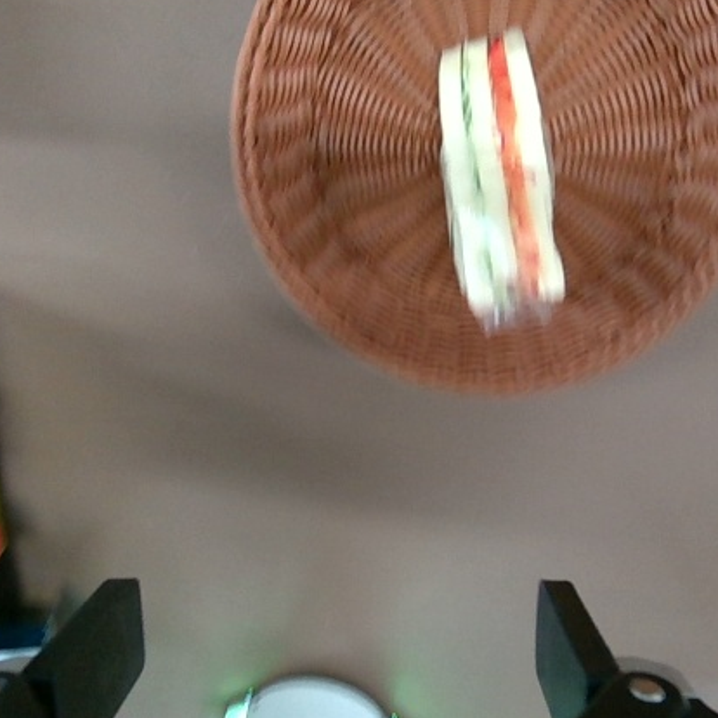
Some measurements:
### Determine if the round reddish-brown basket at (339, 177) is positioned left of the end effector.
Yes

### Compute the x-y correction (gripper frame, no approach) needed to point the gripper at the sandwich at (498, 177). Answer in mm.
66 to the right and 121 up

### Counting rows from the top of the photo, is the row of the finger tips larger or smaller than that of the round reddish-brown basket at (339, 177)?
Larger

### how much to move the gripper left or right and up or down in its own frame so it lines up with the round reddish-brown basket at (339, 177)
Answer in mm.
21 to the left and 131 up

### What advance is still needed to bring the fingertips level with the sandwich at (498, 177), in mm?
203

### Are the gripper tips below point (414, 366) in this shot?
Yes

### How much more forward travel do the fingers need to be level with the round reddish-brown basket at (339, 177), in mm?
285

